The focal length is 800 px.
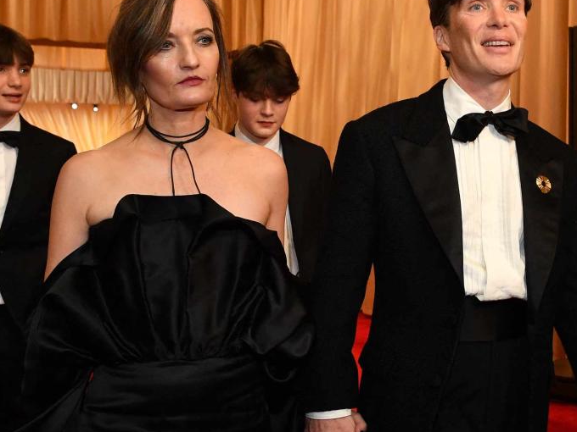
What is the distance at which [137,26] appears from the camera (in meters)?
1.85

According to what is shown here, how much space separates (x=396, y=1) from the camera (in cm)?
768

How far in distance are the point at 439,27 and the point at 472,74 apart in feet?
0.56

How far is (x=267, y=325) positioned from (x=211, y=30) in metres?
0.71

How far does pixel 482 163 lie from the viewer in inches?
75.3

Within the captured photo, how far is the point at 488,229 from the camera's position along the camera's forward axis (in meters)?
1.87

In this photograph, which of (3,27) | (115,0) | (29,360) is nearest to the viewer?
(29,360)

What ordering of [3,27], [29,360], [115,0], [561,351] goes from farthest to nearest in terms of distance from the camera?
[115,0], [561,351], [3,27], [29,360]

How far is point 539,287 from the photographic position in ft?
5.93

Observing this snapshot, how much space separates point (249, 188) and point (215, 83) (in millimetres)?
282

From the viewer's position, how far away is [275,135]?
317 cm

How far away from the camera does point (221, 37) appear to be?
1.98 meters

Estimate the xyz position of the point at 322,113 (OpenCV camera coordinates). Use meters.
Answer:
(0.38, -1.16, 9.14)

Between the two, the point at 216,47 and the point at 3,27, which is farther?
the point at 3,27

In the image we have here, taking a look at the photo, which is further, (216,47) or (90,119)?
(90,119)

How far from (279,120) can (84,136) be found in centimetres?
737

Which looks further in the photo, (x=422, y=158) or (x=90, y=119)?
(x=90, y=119)

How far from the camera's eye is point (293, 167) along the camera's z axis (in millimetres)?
3068

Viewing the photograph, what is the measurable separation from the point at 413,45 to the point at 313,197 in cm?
477

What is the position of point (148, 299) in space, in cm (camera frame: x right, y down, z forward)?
(-30, 18, 173)

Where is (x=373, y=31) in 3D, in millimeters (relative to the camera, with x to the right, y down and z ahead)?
(850, -1843, 8076)

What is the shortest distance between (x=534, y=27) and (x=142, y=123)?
15.1 feet

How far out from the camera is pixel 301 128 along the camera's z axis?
9657 millimetres
